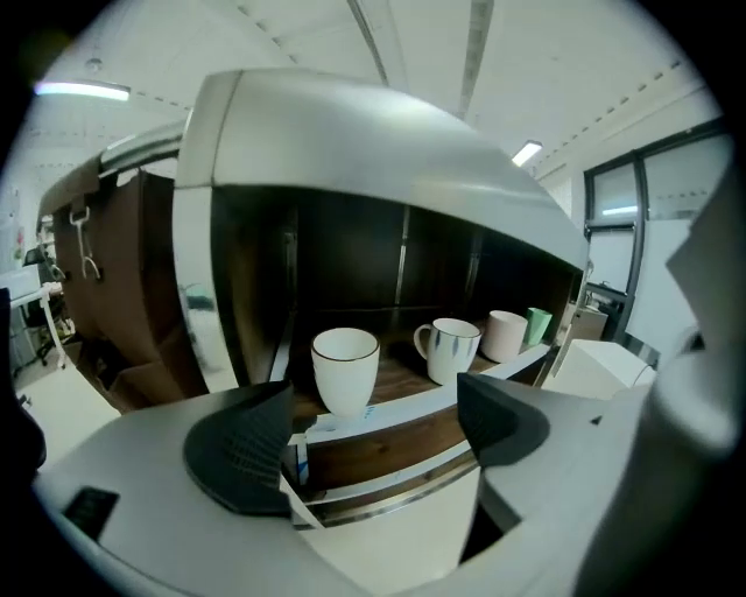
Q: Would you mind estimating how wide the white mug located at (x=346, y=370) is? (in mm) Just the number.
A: 71
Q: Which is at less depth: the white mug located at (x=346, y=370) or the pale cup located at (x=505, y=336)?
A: white mug
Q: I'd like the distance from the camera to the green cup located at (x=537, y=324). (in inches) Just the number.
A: 14.8
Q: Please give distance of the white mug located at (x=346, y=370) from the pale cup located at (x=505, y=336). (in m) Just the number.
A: 0.318
